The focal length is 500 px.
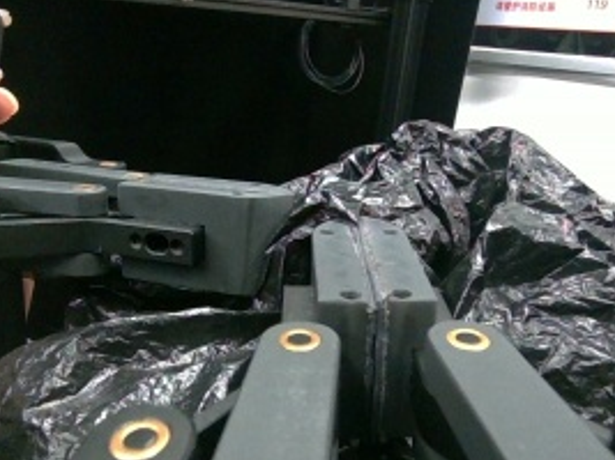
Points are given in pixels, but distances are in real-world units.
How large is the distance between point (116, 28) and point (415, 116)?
918mm

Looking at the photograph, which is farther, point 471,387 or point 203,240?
point 203,240

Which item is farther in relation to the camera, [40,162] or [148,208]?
[40,162]

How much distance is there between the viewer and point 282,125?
159.4 cm

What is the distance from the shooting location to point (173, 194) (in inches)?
4.73

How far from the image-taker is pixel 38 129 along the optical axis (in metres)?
1.205

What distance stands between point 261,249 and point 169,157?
1.394 meters

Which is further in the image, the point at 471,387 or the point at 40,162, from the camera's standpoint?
the point at 40,162

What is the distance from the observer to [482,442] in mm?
55

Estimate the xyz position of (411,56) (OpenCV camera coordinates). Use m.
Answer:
(0.319, -0.536, 1.531)

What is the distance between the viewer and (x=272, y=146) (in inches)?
63.25

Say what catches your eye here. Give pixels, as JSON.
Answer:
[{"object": "bag", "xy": [572, 272]}]

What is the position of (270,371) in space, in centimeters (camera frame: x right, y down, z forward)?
(-0.5, 1.8, 6.5)

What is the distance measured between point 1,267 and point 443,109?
5.109 feet

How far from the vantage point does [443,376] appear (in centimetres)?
6.6

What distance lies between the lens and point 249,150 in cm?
156.4

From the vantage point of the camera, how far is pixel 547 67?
148.5 cm

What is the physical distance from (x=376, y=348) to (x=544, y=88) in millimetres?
1668
